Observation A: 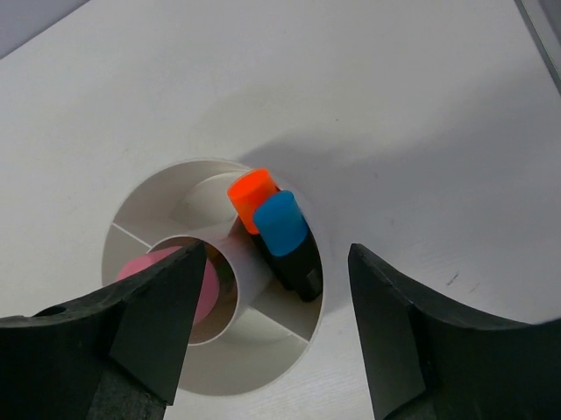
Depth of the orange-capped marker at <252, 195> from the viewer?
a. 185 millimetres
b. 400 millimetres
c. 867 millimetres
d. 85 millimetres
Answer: a
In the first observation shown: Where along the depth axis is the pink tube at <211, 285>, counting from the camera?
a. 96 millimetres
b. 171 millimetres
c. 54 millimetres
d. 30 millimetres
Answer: b
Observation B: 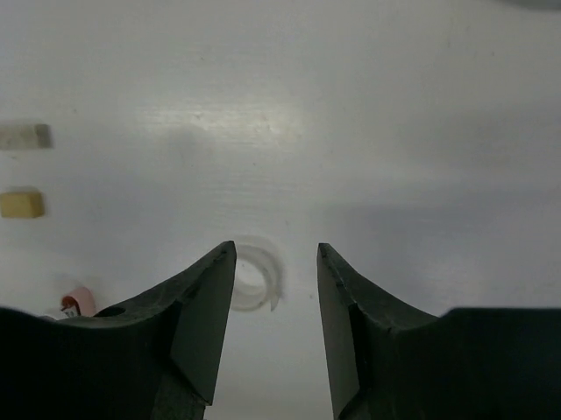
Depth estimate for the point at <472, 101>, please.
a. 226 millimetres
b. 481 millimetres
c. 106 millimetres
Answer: a
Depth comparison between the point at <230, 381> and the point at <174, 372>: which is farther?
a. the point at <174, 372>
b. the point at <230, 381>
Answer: b
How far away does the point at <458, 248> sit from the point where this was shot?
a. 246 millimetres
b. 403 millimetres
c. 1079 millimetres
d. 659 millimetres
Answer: a
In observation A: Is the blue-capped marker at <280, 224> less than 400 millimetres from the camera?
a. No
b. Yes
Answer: b
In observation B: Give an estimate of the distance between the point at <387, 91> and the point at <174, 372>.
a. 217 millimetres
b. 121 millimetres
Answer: a
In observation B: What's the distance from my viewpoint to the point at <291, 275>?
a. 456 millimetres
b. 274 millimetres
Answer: b
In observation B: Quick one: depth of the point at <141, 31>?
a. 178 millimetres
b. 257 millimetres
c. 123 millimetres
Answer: b
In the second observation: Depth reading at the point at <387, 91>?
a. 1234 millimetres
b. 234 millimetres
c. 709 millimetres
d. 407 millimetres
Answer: b
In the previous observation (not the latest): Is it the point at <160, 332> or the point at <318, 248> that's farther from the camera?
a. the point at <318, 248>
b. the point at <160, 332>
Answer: a
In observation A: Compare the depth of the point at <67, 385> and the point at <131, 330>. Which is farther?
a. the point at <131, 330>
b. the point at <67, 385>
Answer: a
